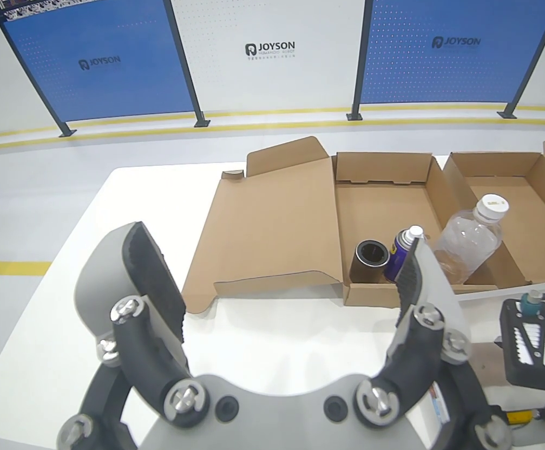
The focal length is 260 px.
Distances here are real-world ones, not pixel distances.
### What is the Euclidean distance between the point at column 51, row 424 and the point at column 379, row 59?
Approximately 270.4 centimeters

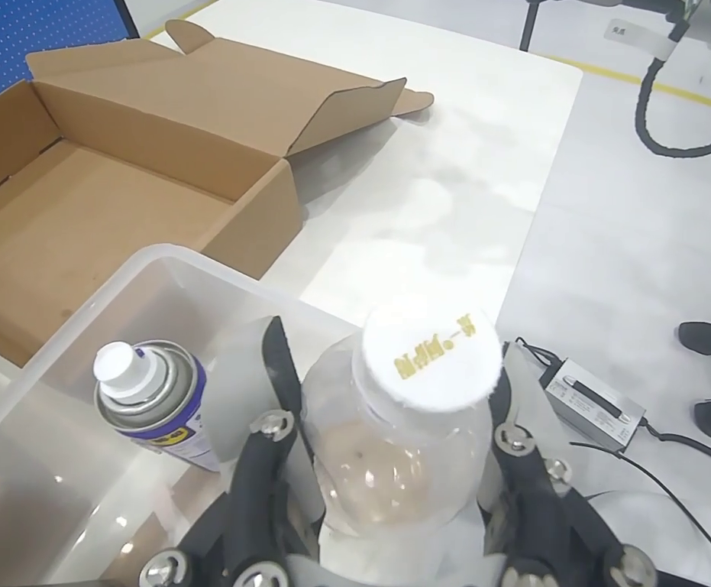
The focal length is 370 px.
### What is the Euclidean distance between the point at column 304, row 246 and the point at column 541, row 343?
Approximately 95.6 centimeters

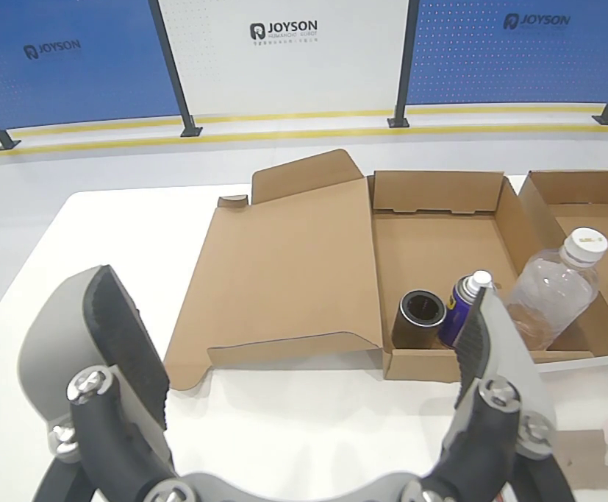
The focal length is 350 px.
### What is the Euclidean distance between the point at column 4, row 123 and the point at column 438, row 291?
Approximately 342.8 centimeters

